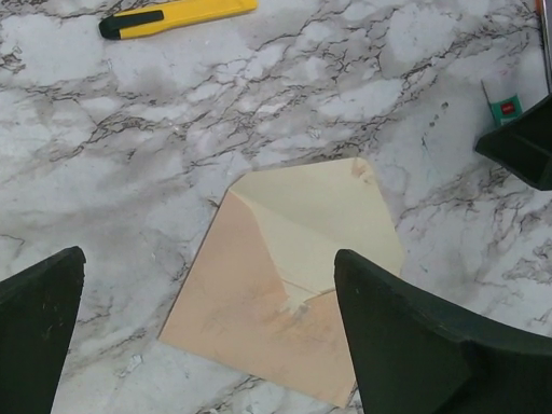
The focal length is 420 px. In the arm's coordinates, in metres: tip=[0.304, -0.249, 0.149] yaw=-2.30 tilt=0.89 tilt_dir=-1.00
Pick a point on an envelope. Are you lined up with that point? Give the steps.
Envelope: pixel (257, 308)
Where the gripper would land if lowered straight down: (153, 229)
Error right in the image ~ 0.073 m
Error up in the image ~ -0.059 m
Image right, in the arm's axes = (cos(yaw), sin(yaw)) = (cos(-2.30), sin(-2.30)) = (-0.666, -0.746)
Image up, in the arm's axes = (-sin(yaw), cos(yaw)) = (0.746, -0.666)
Move = error right * image right + error up * image up = 0.073 * (-0.666, -0.746) + (-0.059) * (0.746, -0.666) = (-0.093, -0.015) m
New position = tip + move = (0.304, -0.249) + (-0.093, -0.015) = (0.211, -0.264) m
Length of the move = sqrt((-0.093)**2 + (-0.015)**2) = 0.094 m
Lined up (within 0.02 m)? 0.094 >= 0.02, so no
